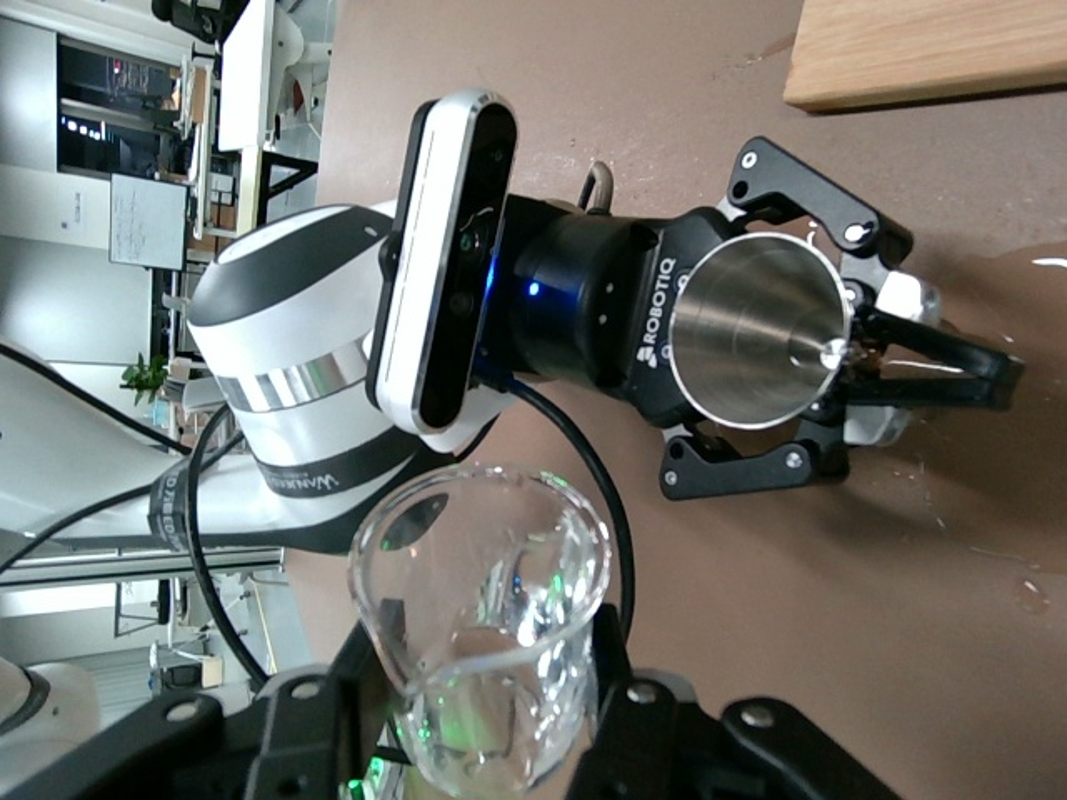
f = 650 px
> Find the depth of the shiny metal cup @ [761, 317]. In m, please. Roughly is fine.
It's about 0.18 m away.
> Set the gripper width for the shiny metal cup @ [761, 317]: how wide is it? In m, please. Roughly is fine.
0.05 m, roughly.
